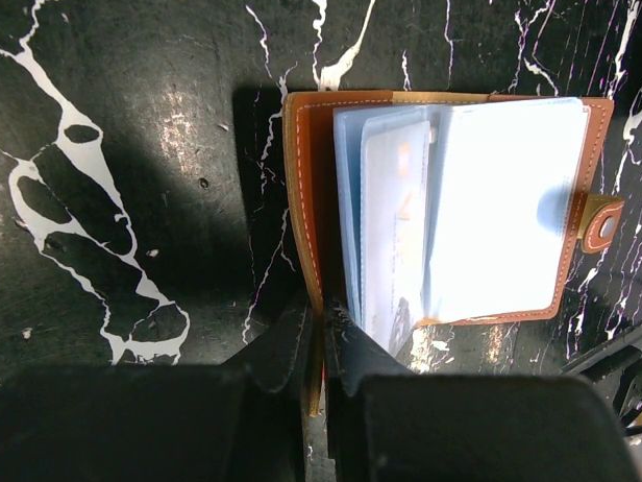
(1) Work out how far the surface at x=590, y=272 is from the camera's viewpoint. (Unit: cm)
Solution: 27.7 centimetres
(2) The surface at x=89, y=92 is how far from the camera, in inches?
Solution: 4.0 inches
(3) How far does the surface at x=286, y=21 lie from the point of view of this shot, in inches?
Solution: 4.7 inches
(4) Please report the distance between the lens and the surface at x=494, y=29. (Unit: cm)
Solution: 16.1 centimetres
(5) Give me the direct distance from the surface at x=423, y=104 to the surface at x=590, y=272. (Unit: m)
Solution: 0.212 metres
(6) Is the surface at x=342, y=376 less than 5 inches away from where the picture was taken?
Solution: yes
